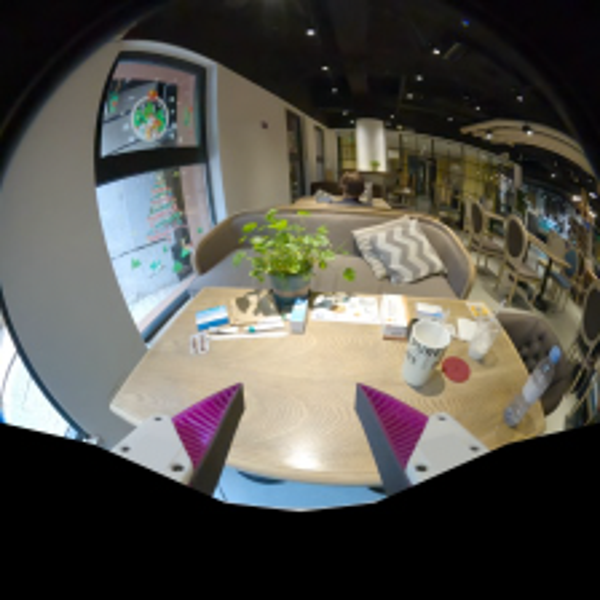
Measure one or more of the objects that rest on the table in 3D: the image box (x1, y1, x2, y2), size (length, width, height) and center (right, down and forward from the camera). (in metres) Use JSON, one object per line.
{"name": "white paper cup", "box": [402, 321, 450, 386], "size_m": [0.101, 0.088, 0.128], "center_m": [0.277, 0.125, 0.461]}

